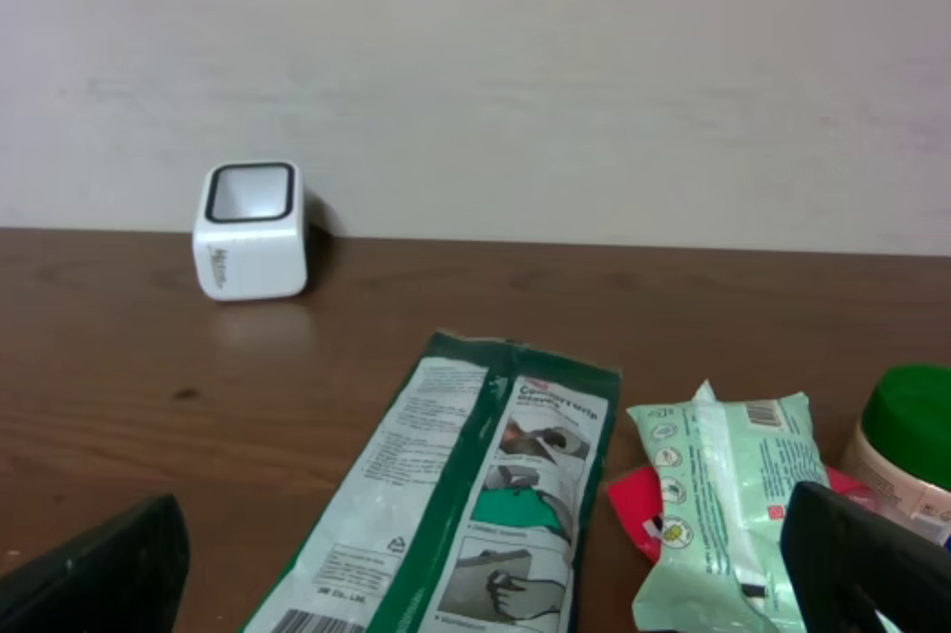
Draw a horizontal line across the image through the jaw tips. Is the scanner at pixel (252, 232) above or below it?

In the image, the scanner at pixel (252, 232) is above the jaw tips.

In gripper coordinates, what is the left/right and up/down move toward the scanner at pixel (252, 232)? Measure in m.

Shift 0.177 metres left and 0.055 metres down.

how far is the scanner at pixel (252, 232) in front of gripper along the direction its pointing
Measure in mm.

380 millimetres forward.

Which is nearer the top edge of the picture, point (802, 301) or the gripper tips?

Point (802, 301) is closer to the top edge than the gripper tips.

